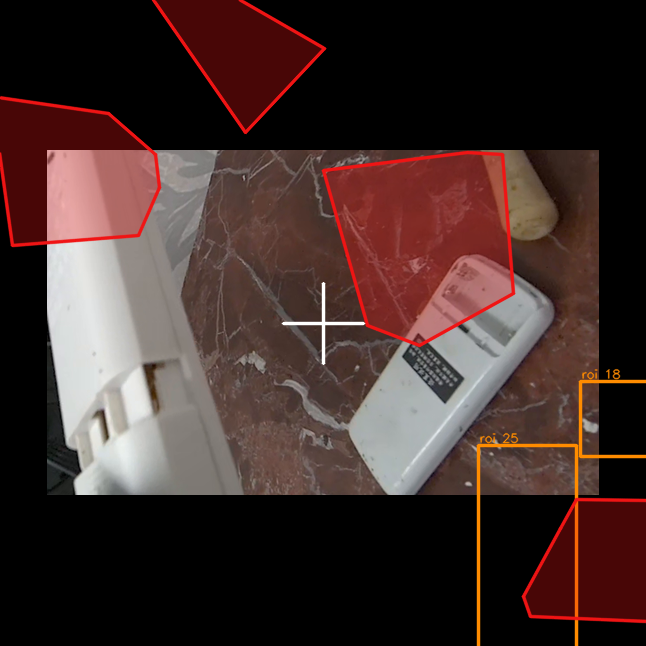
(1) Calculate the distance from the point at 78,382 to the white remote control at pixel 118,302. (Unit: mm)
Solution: I get 21 millimeters.
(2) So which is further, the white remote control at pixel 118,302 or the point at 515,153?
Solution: The point at 515,153 is further.
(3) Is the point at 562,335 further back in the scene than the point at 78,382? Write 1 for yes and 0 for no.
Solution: 1
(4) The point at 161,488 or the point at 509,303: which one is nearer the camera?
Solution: The nearer one is the point at 161,488.
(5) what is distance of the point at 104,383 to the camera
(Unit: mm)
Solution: I'd estimate 82 millimeters.
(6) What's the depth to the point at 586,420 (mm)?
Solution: Estimated at 274 millimeters.
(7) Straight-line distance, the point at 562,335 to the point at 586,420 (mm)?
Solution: About 36 millimeters.
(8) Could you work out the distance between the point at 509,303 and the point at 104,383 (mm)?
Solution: 243 millimeters
